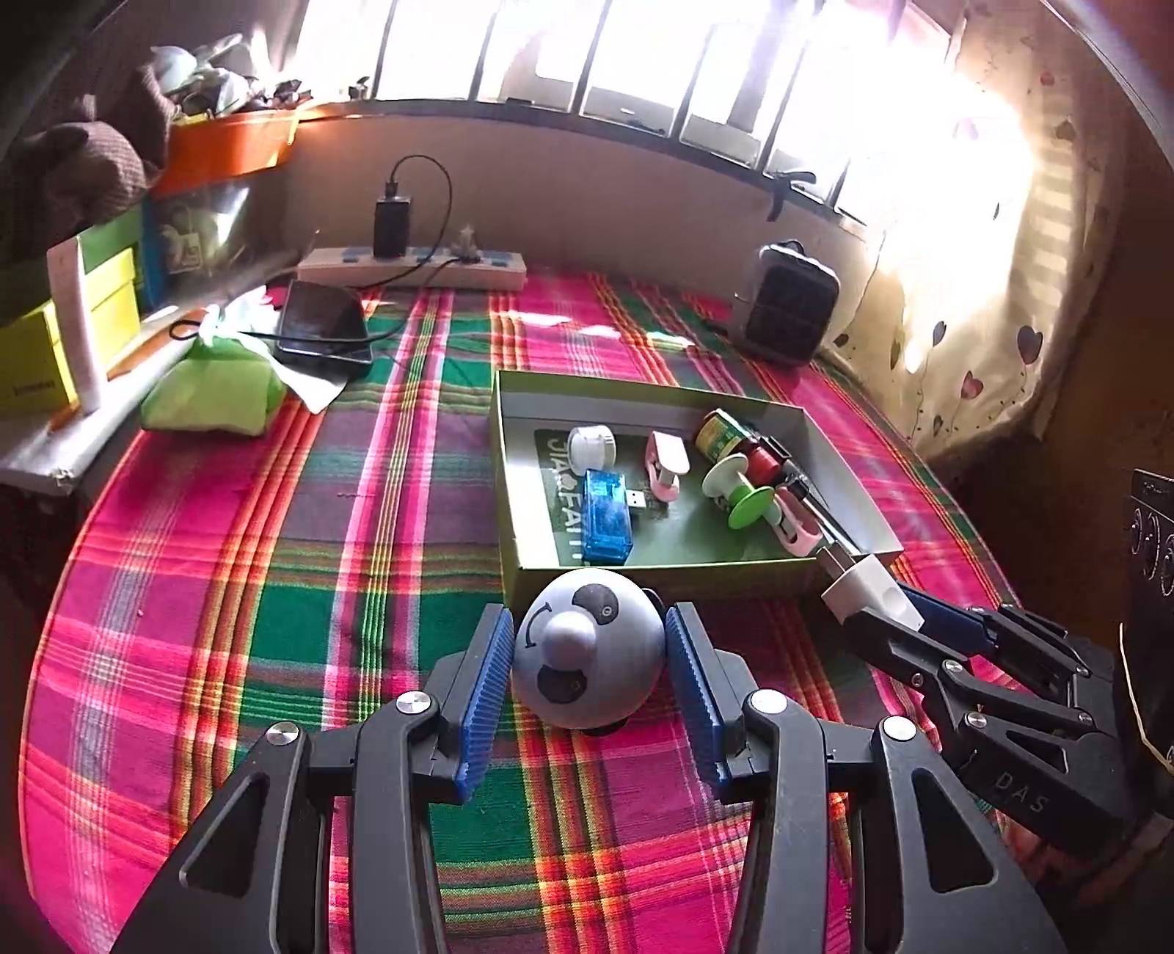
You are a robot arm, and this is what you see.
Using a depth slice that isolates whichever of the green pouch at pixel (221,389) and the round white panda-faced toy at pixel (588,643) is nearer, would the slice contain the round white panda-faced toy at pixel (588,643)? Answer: yes
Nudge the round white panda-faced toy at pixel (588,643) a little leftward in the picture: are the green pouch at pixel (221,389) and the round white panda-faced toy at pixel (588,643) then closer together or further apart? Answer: closer together
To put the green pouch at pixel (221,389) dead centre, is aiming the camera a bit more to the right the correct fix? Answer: no
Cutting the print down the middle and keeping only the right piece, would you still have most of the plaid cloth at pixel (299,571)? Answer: no
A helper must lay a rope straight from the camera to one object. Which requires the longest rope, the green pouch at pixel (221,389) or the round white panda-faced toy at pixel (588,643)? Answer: the green pouch
